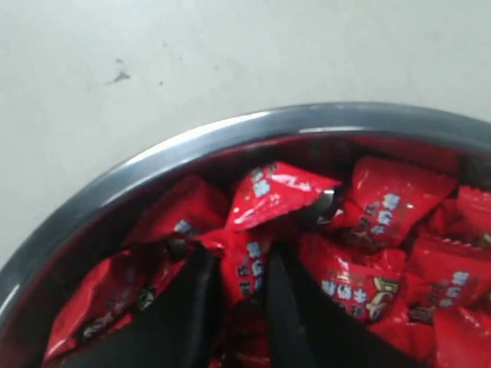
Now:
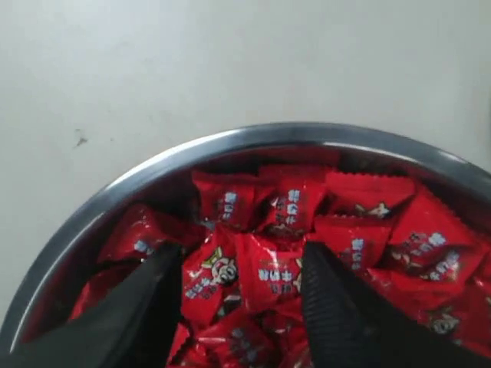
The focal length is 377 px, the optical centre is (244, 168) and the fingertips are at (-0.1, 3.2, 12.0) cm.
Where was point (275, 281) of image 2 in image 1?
[343, 299]
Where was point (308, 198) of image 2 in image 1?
[409, 209]
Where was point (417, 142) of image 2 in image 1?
out of view
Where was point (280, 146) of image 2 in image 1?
[396, 138]
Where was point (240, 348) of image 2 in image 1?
out of view
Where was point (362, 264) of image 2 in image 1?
[457, 301]
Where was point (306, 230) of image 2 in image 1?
[391, 245]
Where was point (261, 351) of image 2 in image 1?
out of view
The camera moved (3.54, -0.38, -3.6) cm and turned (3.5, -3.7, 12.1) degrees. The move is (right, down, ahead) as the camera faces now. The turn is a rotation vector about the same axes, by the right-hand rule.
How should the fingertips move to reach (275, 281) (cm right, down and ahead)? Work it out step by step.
Match in image 1: (343, 299)
Lens distortion: small
Without the rotation = (343, 299) rotated by (-3.5, 3.7, -12.1) degrees = (401, 301)
Shift in x = 401 - 275 = 126 px
Pixels from centre = 401 - 244 = 157 px
Depth = (focal length * move right - pixels from centre * move ahead) / shift = (377 * 3.54 - 157 * (-3.6)) / 126 = (1334.58 - (-565.2)) / 126 = 1899.78 / 126 = 15.1 cm
Right of the camera = (x - centre x) * depth / focal length = (275 - 244) * 15.1 / 377 = 1.2 cm
Down from the camera = (y - centre y) * depth / focal length = (281 - 168) * 15.1 / 377 = 4.5 cm
Offset = (right, down, depth) - fingertips = (1.2, 4.5, 15.1) - (-0.1, 3.2, 12.0) = (1.3, 1.3, 3.1) cm
Would closing now pinch that exact spot? no
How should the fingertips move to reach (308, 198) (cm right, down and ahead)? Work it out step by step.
Match in image 1: (409, 209)
Lens distortion: small
Without the rotation = (409, 209) rotated by (-3.5, 3.7, -12.1) degrees = (447, 194)
Shift in x = 447 - 308 = 139 px
Pixels from centre = 447 - 244 = 203 px
Depth = (focal length * move right - pixels from centre * move ahead) / shift = (377 * 3.54 - 203 * (-3.6)) / 139 = (1334.58 - (-730.8)) / 139 = 2065.38 / 139 = 14.9 cm
Right of the camera = (x - centre x) * depth / focal length = (308 - 244) * 14.9 / 377 = 2.5 cm
Down from the camera = (y - centre y) * depth / focal length = (198 - 168) * 14.9 / 377 = 1.2 cm
Offset = (right, down, depth) - fingertips = (2.5, 1.2, 14.9) - (-0.1, 3.2, 12.0) = (2.6, -2.0, 2.9) cm
Would closing now pinch that exact spot? no
